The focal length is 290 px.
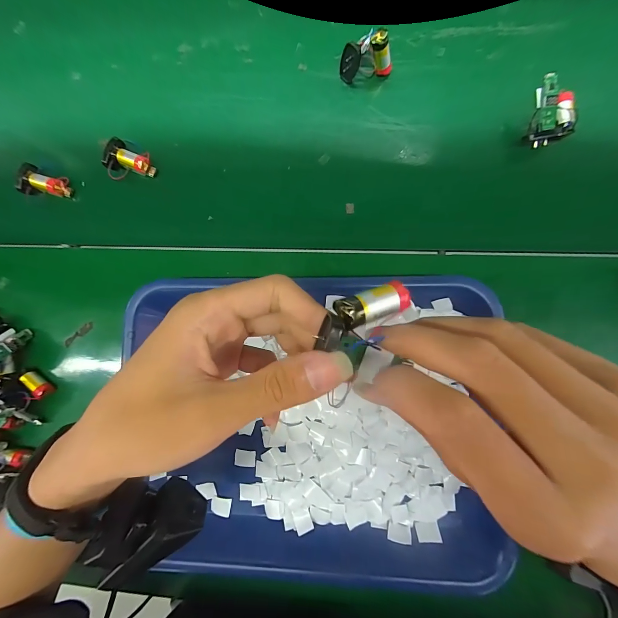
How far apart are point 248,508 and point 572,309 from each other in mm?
358

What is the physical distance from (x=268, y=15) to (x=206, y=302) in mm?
370

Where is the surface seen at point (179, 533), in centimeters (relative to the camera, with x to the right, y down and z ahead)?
(-7.1, 12.3, 15.7)

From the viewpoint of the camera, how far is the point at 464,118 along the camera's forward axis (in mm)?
309

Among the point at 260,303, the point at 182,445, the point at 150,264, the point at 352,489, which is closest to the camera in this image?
the point at 182,445

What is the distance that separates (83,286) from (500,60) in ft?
1.982

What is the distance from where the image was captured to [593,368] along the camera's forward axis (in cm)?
11.0

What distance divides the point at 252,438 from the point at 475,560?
0.672 feet

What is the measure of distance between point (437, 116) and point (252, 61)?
211 mm

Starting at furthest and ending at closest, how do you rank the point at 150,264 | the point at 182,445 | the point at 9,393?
1. the point at 150,264
2. the point at 9,393
3. the point at 182,445

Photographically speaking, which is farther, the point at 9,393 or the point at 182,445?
the point at 9,393

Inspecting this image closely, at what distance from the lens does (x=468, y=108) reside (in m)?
0.305

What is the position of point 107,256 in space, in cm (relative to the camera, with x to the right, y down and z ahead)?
(-33.5, -8.6, 47.6)

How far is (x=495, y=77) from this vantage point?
0.962ft

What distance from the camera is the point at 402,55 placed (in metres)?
0.300

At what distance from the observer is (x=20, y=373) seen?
297 millimetres

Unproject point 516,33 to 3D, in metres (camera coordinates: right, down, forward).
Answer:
(0.207, -0.275, 0.286)

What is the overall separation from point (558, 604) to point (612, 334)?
306 millimetres

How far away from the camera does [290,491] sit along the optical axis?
268mm

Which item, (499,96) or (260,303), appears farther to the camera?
(499,96)

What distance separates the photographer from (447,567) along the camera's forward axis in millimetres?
232

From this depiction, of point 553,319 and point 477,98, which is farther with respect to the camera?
point 477,98

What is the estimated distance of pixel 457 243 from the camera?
38.9 centimetres
